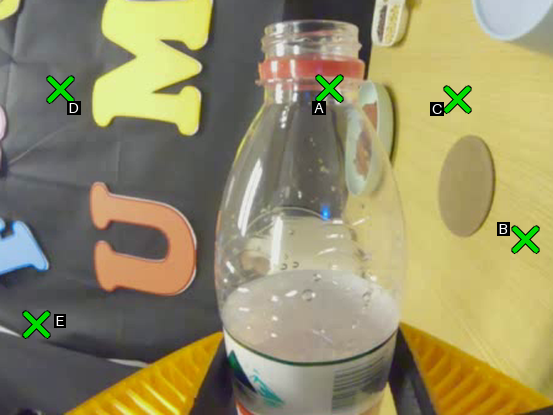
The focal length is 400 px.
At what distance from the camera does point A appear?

~98mm

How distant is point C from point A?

~310mm

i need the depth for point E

~1011mm

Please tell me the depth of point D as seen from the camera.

~755mm

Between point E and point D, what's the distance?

~808mm

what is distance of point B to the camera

~236mm

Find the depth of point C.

~347mm

